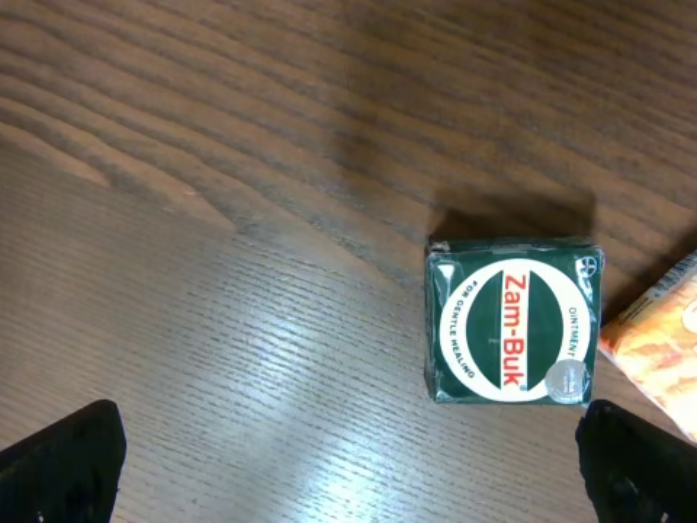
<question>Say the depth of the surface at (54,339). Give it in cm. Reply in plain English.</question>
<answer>22.6 centimetres or so.</answer>
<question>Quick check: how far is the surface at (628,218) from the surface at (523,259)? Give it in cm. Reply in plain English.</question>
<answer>Approximately 5.5 centimetres.</answer>
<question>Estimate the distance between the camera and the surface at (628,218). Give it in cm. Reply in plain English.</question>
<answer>Roughly 18.8 centimetres from the viewpoint.</answer>
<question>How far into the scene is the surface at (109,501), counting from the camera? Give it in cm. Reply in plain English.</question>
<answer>The depth is 9.4 centimetres.</answer>
